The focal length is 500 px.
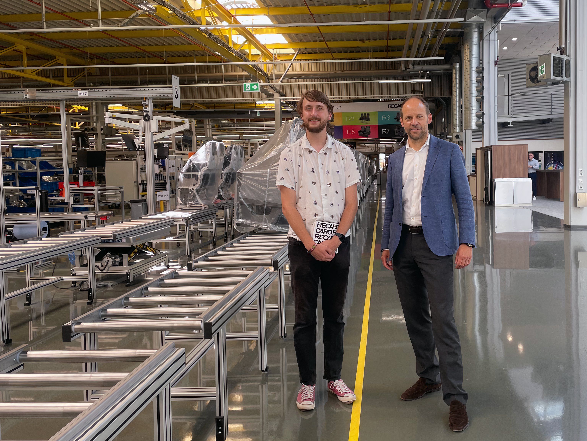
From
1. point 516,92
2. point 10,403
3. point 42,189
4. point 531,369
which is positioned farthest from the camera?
point 516,92

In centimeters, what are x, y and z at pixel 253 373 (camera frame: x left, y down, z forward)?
(25, 96, 314)

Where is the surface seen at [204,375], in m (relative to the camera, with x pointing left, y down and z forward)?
(0.57, 0.98, 3.16)

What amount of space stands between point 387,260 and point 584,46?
8137 mm

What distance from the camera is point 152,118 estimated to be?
8792 millimetres

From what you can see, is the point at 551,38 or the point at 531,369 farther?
the point at 551,38

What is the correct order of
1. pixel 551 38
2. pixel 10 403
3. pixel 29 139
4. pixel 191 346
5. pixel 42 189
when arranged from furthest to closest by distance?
pixel 29 139 → pixel 551 38 → pixel 42 189 → pixel 191 346 → pixel 10 403

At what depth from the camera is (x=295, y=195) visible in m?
2.59

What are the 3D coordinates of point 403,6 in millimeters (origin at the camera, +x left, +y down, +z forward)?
(-2586, -5047, 11693)

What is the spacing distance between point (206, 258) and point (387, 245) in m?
1.63

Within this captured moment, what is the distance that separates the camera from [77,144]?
16157mm

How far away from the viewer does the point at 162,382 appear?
163 cm

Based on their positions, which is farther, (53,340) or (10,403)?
(53,340)

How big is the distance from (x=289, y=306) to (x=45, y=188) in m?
12.5

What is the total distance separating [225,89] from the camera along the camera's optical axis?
17878mm

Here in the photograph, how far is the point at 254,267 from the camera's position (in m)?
3.72

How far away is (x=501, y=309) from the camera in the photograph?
4254mm

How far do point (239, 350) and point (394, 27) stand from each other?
11.7m

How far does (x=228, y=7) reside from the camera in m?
10.7

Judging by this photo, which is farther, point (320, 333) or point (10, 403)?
point (320, 333)

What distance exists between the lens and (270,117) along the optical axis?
76.9 ft

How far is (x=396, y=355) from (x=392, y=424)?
0.93 m

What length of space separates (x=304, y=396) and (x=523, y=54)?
21534mm
